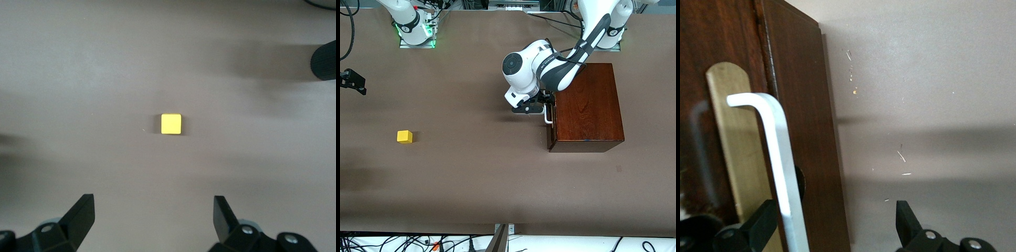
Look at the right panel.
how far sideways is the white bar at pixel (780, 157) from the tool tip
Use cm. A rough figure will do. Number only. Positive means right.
-3
